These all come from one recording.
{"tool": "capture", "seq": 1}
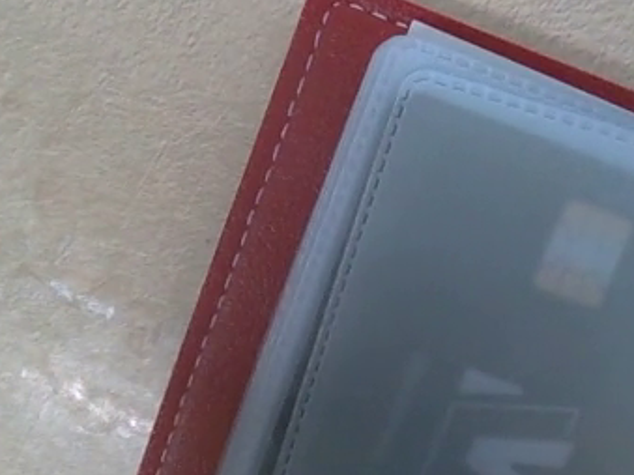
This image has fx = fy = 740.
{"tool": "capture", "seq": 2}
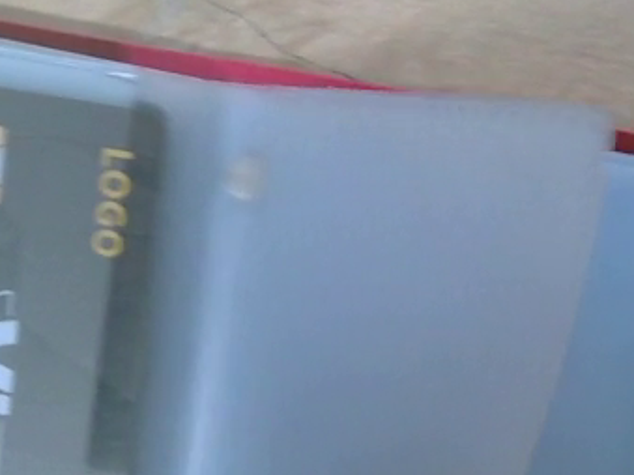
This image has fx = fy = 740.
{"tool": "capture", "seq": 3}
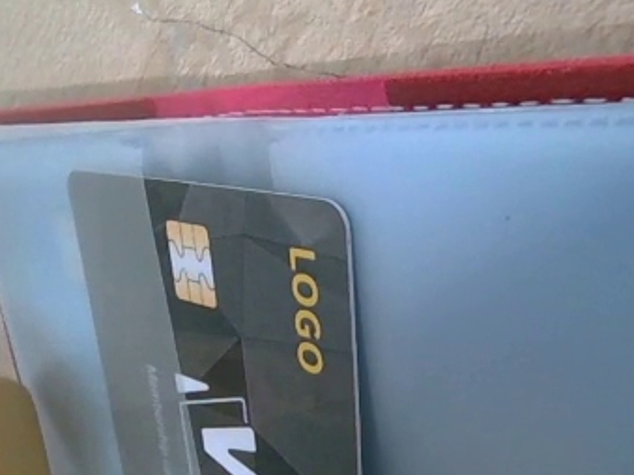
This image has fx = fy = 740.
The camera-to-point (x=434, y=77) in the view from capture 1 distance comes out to 8.7 cm.
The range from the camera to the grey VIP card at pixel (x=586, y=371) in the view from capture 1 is 8.6 cm.
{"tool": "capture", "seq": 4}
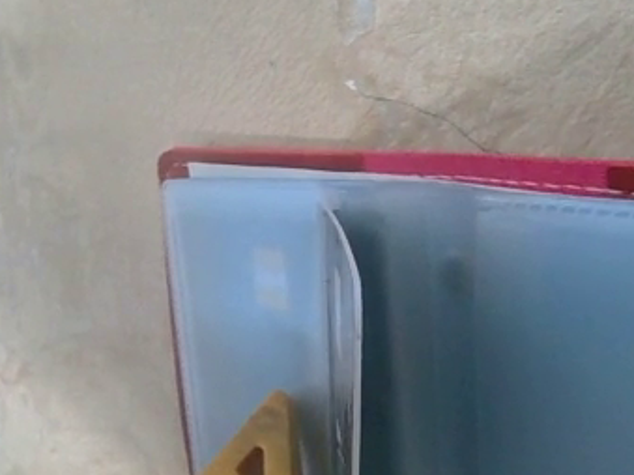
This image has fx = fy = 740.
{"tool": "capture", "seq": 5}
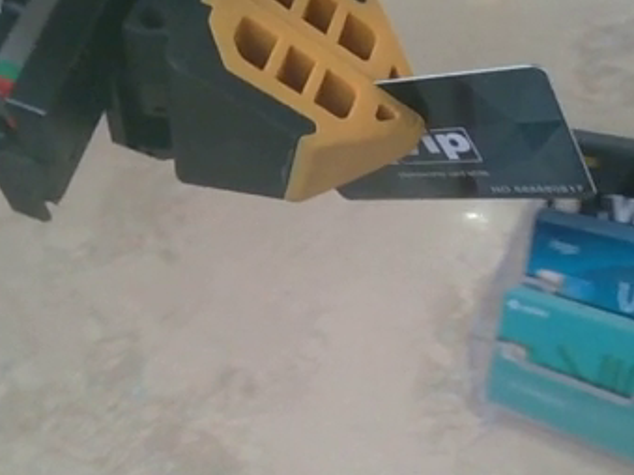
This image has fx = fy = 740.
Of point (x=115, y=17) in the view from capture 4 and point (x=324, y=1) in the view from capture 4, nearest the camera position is point (x=324, y=1) in the view from capture 4.
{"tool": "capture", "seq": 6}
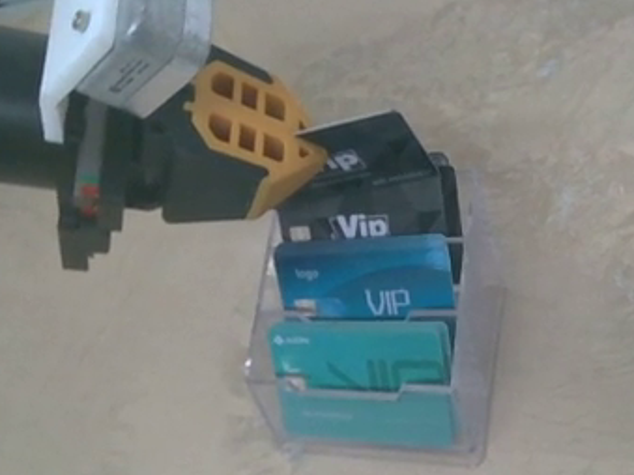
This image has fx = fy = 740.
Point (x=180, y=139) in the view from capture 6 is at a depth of 27.1 cm.
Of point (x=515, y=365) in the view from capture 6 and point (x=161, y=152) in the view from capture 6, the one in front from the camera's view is point (x=161, y=152) in the view from capture 6.
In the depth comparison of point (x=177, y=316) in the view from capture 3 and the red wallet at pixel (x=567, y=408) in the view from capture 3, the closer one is the red wallet at pixel (x=567, y=408) in the view from capture 3.
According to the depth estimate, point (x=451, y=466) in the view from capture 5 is 33.8 cm from the camera.
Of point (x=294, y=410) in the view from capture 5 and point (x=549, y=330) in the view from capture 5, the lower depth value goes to point (x=549, y=330) in the view from capture 5.
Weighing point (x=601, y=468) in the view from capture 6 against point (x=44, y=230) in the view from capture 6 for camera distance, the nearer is point (x=601, y=468) in the view from capture 6.
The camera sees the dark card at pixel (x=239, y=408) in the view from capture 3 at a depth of 9.8 cm.
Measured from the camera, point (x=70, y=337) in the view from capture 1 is 11.0 cm away.
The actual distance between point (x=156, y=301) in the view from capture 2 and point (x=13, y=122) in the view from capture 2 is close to 3.2 cm.
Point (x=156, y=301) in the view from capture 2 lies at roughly 10.7 cm from the camera.
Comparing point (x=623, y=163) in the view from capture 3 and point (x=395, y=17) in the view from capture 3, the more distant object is point (x=395, y=17) in the view from capture 3.
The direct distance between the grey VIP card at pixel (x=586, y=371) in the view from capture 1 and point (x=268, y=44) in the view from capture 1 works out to 5.9 cm.
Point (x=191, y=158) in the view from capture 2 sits 10.6 cm from the camera.
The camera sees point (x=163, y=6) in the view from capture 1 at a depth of 10.4 cm.
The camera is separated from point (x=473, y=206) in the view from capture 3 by 6.9 cm.
